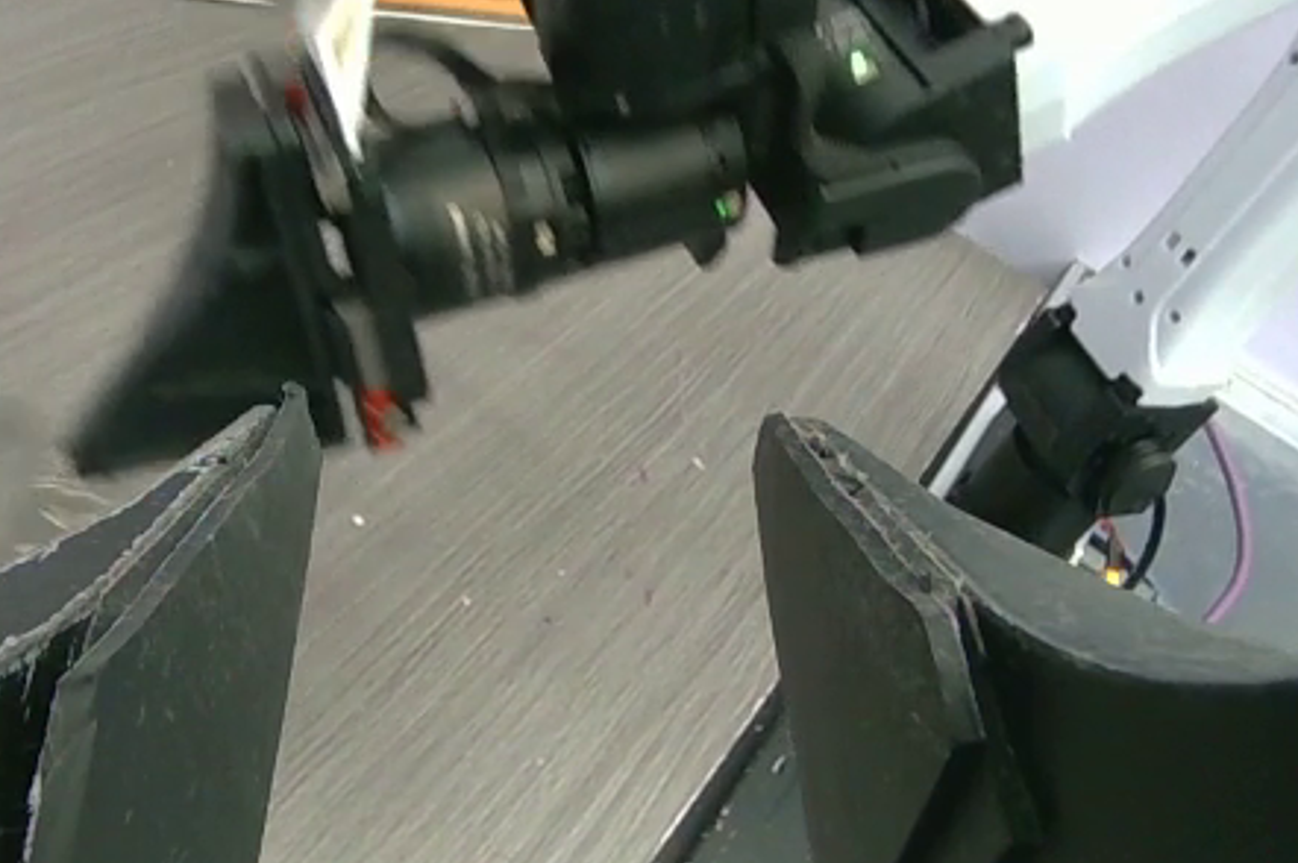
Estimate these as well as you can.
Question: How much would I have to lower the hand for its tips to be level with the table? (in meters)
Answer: 0.328m

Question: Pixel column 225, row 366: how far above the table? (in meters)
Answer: 0.192m

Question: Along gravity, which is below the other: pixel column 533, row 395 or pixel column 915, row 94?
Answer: pixel column 533, row 395

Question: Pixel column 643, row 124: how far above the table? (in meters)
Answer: 0.275m

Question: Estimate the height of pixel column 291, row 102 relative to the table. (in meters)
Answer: 0.269m

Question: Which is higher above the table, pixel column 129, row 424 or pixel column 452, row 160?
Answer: pixel column 452, row 160

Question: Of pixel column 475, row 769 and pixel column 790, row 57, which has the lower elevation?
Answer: pixel column 475, row 769

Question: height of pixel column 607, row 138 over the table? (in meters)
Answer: 0.270m

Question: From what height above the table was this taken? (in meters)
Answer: 0.441m

